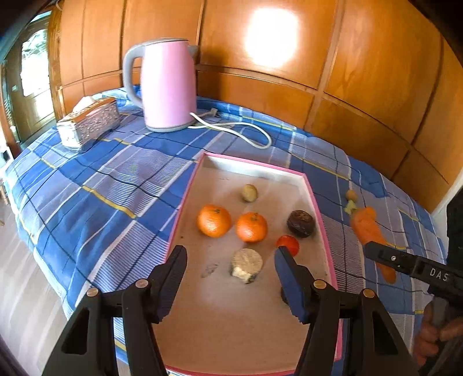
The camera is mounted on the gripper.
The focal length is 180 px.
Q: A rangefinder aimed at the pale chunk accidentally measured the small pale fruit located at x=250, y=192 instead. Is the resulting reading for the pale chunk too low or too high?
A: too high
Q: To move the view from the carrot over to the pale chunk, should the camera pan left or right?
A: left
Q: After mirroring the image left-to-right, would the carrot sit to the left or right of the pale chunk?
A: left
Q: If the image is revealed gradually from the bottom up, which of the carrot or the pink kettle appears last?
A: the pink kettle
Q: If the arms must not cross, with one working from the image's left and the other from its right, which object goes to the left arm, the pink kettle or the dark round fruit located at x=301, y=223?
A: the pink kettle
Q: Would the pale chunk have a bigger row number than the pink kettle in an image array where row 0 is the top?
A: yes
